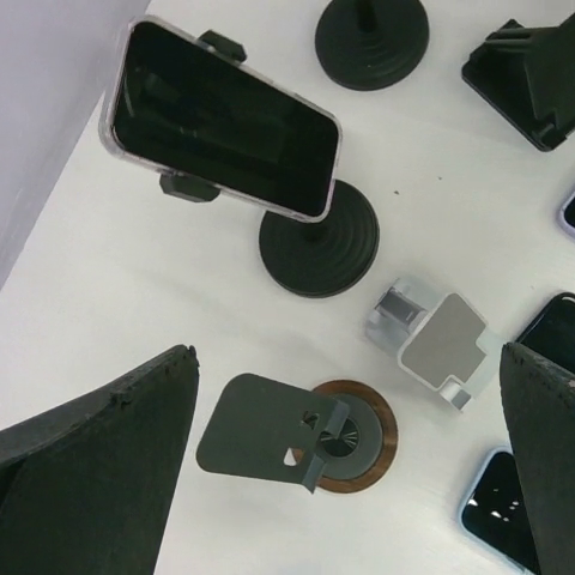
(1) Suppose you trimmed away the right half of the picture. Would most of the small black stand at (530, 68) remain?
Solution: no
(2) Which half of the photo should I crop off to keep the small black stand at (530, 68), right or left?
Solution: left
